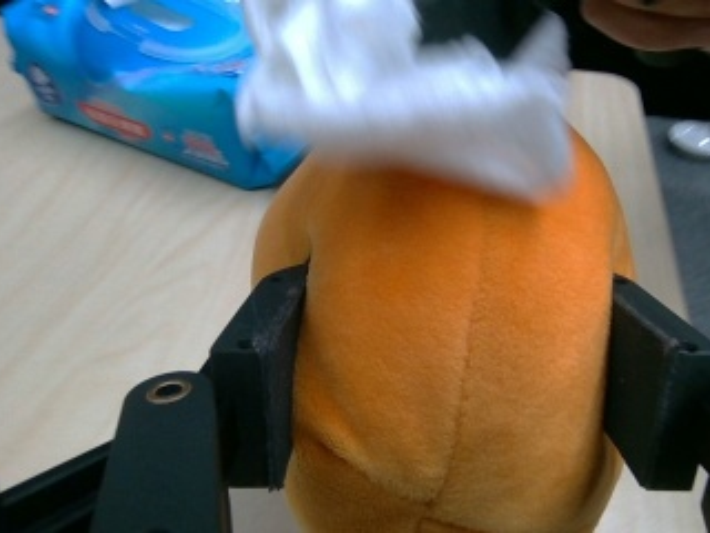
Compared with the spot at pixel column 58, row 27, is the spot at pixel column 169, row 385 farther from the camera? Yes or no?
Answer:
No
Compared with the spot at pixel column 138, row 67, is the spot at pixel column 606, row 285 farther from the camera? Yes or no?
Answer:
No
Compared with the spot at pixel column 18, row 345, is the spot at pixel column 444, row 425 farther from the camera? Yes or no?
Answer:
No
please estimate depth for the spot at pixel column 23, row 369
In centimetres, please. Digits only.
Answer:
21.5
